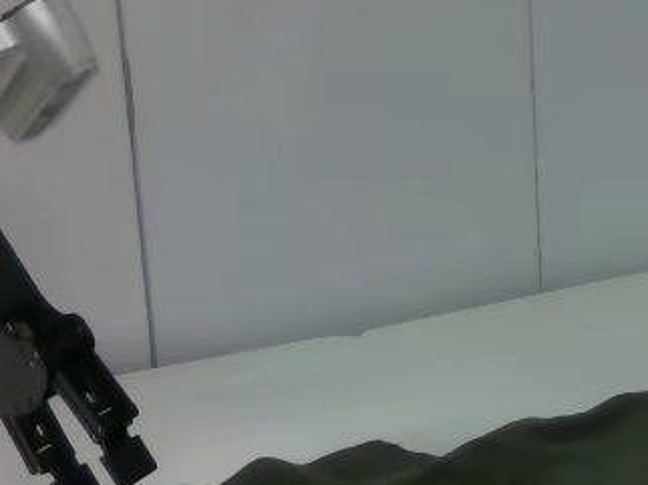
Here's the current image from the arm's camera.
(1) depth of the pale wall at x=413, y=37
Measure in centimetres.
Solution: 104.5 cm
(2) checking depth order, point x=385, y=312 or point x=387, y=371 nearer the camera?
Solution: Point x=387, y=371
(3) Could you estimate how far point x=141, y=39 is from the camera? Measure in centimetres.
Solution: 92.8 cm
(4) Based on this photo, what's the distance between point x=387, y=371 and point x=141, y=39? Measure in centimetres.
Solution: 30.8 cm
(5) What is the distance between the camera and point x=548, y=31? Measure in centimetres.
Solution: 111.8 cm
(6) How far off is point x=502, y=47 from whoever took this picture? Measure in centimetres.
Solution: 109.3 cm
